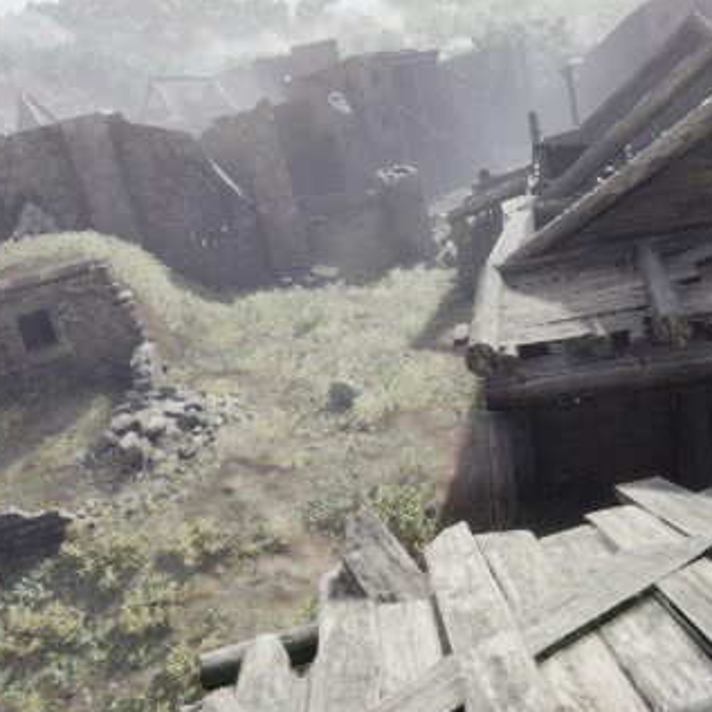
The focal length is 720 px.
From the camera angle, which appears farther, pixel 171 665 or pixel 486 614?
pixel 171 665

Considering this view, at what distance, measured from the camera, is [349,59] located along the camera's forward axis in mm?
44977

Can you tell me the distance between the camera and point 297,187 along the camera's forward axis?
147 feet

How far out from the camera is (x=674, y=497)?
641 centimetres

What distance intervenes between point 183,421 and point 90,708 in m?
5.88

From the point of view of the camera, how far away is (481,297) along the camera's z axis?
9782 mm

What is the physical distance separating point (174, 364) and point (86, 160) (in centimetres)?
972

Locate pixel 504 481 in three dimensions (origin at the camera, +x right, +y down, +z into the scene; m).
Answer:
(1.90, 1.58, 9.04)

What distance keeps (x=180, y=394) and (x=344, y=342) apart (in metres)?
4.63

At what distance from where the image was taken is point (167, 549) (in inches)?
463

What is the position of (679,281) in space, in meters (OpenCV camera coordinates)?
(4.04, -0.93, 8.69)

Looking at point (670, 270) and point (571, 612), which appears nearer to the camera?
point (571, 612)

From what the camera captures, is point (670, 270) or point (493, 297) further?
point (493, 297)

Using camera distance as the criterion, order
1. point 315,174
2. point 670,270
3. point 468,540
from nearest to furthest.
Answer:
1. point 468,540
2. point 670,270
3. point 315,174

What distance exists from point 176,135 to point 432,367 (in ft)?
46.1

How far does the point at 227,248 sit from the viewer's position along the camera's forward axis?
2586 centimetres

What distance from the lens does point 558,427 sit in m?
10.9

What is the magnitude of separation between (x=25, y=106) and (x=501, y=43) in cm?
3858

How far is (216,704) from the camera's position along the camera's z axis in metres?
4.37

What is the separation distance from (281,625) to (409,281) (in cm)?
1546

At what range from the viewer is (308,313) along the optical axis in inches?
849

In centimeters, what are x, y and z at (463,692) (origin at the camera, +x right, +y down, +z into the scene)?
(66, 203, 435)

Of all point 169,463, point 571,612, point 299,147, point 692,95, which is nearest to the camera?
point 571,612
